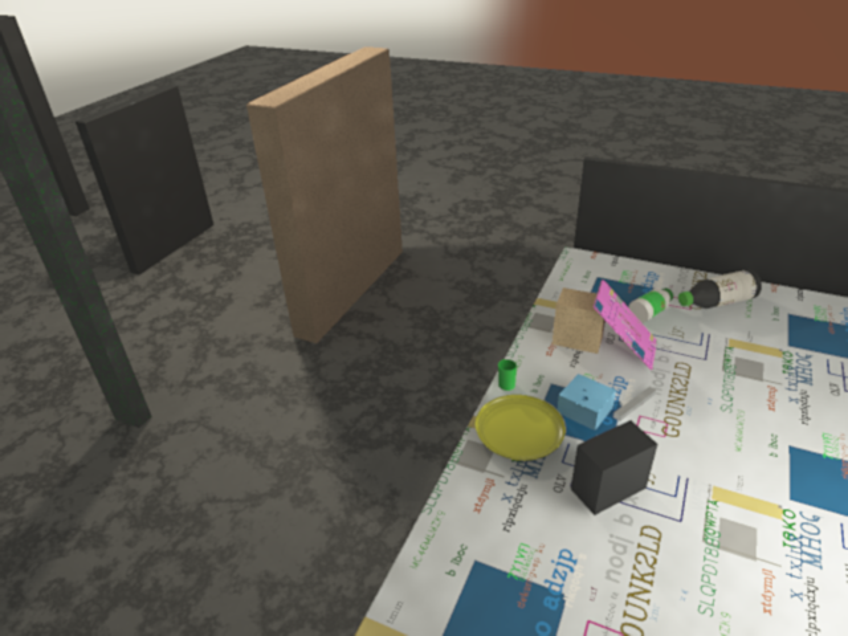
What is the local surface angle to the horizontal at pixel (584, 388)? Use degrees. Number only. 0
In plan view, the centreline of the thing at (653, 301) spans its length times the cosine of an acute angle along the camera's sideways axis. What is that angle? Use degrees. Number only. 38
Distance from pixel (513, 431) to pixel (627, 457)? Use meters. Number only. 0.22
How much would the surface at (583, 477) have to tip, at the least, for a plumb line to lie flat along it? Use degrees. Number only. 0
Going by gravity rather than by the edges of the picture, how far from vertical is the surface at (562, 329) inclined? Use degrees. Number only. 0
